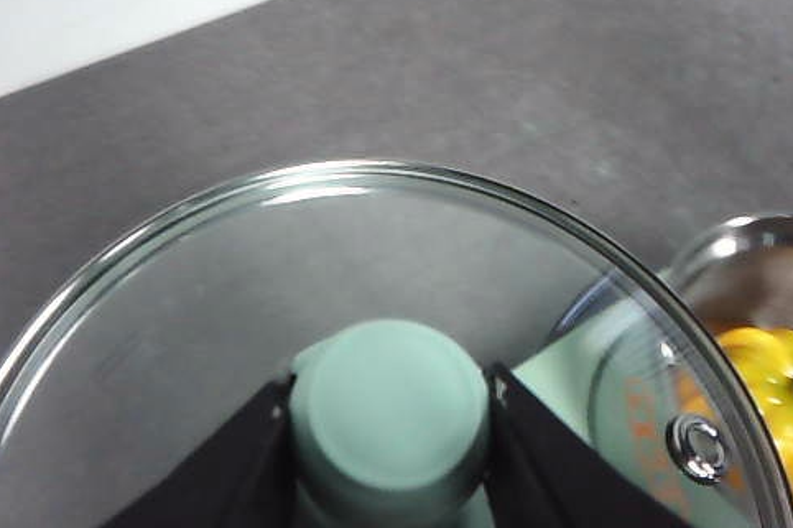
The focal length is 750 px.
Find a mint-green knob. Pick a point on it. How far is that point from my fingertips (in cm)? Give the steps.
Where the fingertips would meet: pixel (397, 392), depth ≈ 12.3 cm
Mint-green knob: pixel (387, 397), depth ≈ 10.8 cm
Ahead = object depth − fingertip depth = 10.8 − 12.3 = -1.5 cm
Right of the fingertips ≈ -0.2 cm
Down from the fingertips ≈ -0.3 cm
Distance = √(ahead² + right² + down²) = √((-1.5)² + (-0.2)² + (-0.3)²) = 1.5 cm
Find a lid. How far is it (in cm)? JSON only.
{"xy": [201, 306], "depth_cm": 16.5}
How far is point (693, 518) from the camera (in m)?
0.145
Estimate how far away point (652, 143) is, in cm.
55.2
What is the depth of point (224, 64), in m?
0.571
